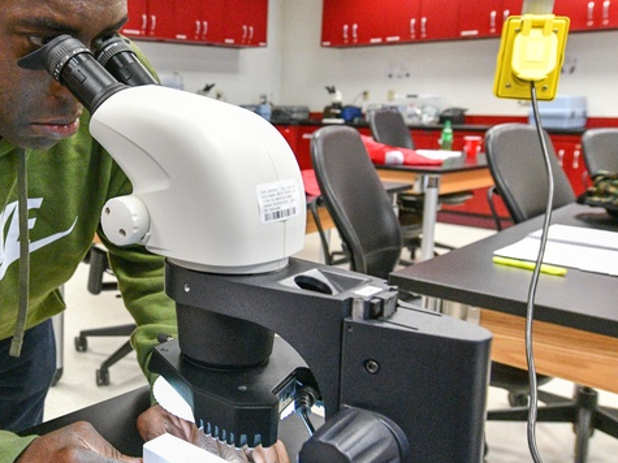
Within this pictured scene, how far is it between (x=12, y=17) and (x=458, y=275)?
0.88 m

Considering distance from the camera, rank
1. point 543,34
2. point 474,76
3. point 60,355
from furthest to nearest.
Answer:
point 474,76
point 60,355
point 543,34

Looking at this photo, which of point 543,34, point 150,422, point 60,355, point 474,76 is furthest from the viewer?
point 474,76

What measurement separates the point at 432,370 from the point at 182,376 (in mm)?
165

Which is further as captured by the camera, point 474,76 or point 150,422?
point 474,76

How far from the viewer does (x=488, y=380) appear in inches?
15.6

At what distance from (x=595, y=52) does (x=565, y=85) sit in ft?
1.10

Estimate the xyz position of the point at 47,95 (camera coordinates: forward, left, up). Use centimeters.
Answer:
(64, 26, 13)

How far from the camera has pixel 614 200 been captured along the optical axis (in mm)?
1743

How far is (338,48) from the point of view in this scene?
7.68 m

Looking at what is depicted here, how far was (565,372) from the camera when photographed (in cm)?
118

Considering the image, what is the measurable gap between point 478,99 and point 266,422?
6688 millimetres

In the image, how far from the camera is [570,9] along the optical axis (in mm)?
5928

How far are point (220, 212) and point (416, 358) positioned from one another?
0.14 metres

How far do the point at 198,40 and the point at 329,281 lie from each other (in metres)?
6.68

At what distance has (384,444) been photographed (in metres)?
0.41

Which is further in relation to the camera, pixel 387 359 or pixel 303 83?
pixel 303 83

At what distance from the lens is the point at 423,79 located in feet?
23.3

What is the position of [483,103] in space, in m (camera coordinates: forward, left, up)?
(6.75, -1.58, 1.19)

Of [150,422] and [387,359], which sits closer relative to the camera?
[387,359]

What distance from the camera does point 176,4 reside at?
6473 mm

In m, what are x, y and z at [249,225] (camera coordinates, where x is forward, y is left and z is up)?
(0.42, 0.04, 0.00)

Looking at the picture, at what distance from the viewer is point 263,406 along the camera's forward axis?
43 centimetres
